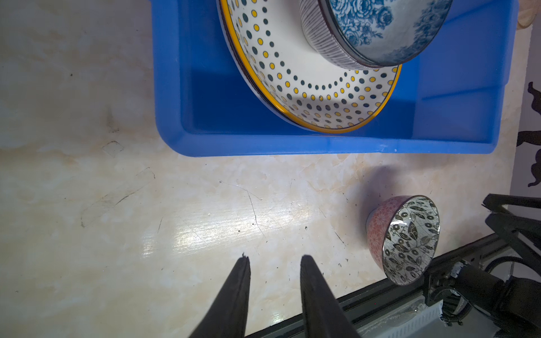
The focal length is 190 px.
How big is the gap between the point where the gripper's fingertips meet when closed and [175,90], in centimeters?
9.9

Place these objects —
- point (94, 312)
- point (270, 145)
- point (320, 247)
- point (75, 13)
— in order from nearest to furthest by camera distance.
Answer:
point (270, 145) < point (75, 13) < point (94, 312) < point (320, 247)

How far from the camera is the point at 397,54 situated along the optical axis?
0.151m

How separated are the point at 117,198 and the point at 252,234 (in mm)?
140

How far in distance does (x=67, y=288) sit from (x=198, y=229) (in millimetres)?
114

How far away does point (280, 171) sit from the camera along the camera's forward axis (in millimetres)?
234

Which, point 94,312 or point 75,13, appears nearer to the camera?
point 75,13

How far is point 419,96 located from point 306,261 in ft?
1.105

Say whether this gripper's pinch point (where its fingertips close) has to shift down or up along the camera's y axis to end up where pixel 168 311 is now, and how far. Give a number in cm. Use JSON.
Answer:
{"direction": "down", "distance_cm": 9.9}

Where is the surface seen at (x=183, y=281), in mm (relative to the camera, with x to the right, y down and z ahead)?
(-96, 121, 204)

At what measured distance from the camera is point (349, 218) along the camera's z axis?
11.28 inches

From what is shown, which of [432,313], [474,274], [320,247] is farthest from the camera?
[432,313]

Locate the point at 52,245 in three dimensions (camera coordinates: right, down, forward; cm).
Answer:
(-18.7, 6.6, 16.1)

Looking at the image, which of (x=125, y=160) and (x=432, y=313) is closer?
(x=125, y=160)

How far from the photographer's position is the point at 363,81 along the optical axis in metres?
0.220

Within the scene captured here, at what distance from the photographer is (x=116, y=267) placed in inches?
7.08

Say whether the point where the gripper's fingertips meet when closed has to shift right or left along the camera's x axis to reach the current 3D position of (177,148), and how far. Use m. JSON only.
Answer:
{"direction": "left", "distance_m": 0.050}

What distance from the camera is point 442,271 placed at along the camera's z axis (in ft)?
1.255

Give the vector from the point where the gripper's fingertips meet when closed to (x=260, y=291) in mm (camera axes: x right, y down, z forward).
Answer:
(-15, 103, 147)

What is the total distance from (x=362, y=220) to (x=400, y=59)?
0.738ft

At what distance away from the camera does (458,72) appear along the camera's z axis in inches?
10.10

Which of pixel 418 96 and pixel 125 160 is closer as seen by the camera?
pixel 125 160

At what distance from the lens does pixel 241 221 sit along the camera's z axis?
0.729 ft

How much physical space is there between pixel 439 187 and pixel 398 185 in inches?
4.73

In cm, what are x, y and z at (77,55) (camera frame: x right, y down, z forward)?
(-15.9, -8.1, 15.4)

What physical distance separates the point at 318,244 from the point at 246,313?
202 millimetres

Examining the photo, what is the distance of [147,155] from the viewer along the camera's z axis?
0.180 metres
